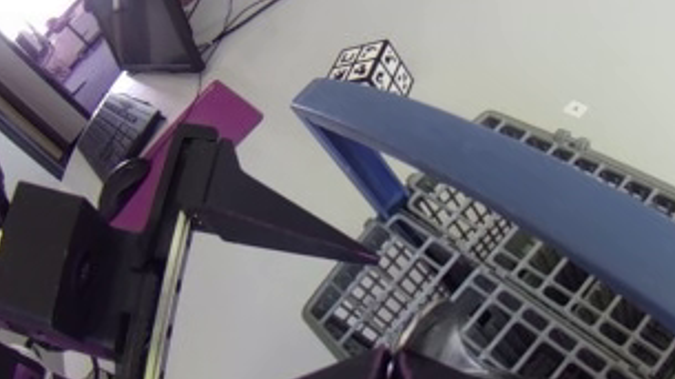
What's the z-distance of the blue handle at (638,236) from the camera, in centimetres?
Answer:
8.5
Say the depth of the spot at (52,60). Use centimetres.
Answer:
410.6
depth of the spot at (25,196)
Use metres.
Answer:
0.139
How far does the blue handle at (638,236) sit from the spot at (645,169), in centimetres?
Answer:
28.1
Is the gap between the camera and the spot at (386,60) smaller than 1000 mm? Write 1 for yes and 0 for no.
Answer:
1
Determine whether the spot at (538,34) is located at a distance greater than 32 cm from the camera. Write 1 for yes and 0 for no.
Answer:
1
